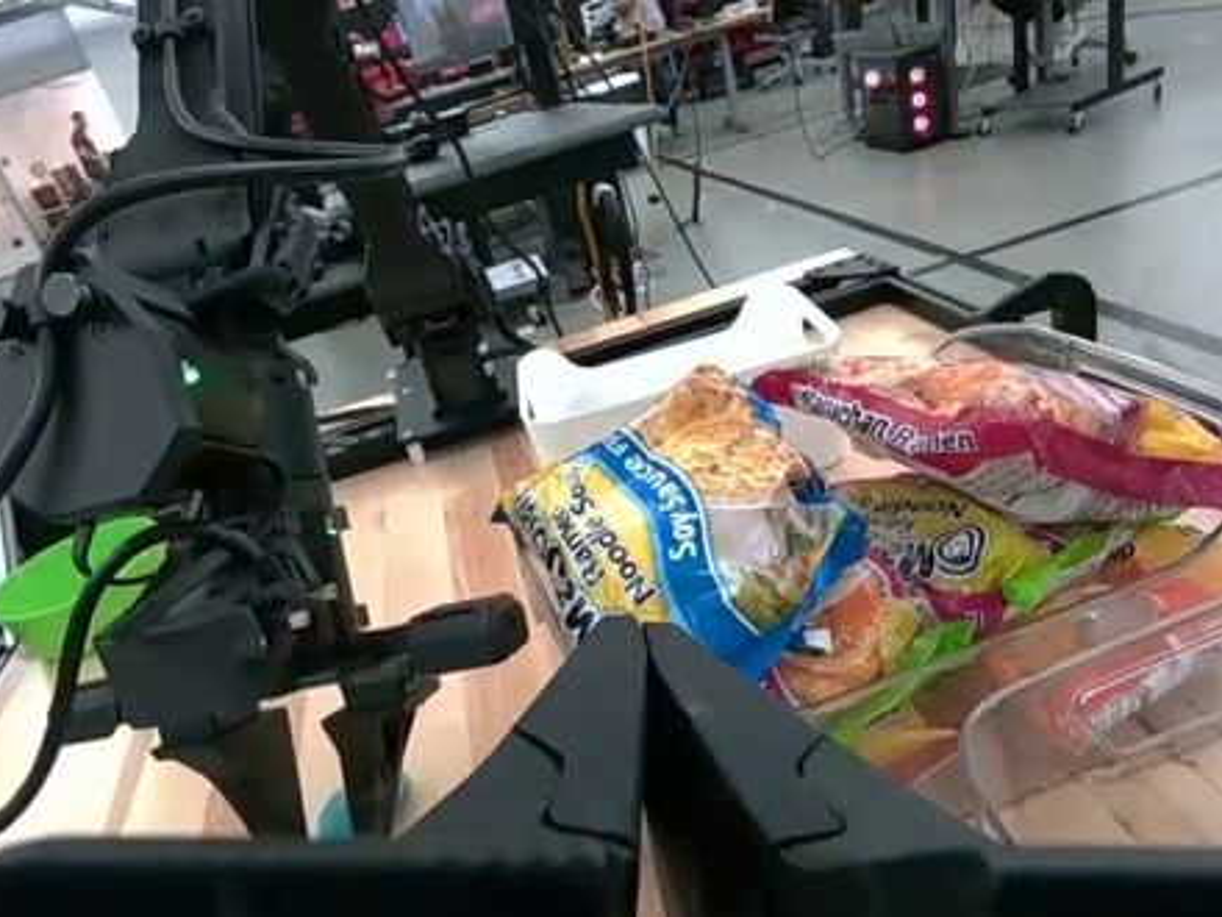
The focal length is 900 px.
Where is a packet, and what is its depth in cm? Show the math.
Location: (684, 529)
Opposite edges: (566, 626), (812, 470)
Size in pixels = sqrt((812 - 566)^2 + (626 - 470)^2) = 291 px
Actual size ≈ 9.5 cm
Distance from the camera = focal length * actual size / size in pixels = 900 * 9.5 / 291 = 29.4 cm
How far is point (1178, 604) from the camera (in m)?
0.319
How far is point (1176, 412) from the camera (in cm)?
31.1
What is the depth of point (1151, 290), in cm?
264.5
